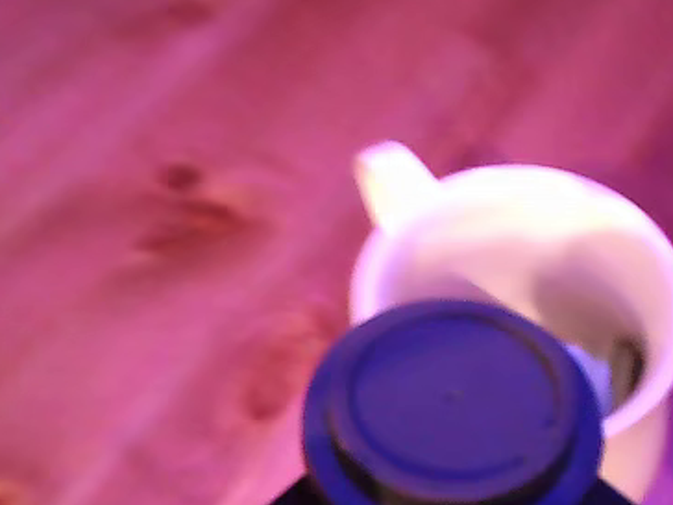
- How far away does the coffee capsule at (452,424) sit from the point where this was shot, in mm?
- 91 mm.
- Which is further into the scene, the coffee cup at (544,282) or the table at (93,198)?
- The table.
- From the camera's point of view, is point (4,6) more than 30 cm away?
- Yes.
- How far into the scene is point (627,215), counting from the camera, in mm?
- 215 mm.
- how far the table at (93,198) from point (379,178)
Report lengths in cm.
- 15.0 cm.
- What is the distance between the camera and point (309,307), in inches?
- 12.4 in.
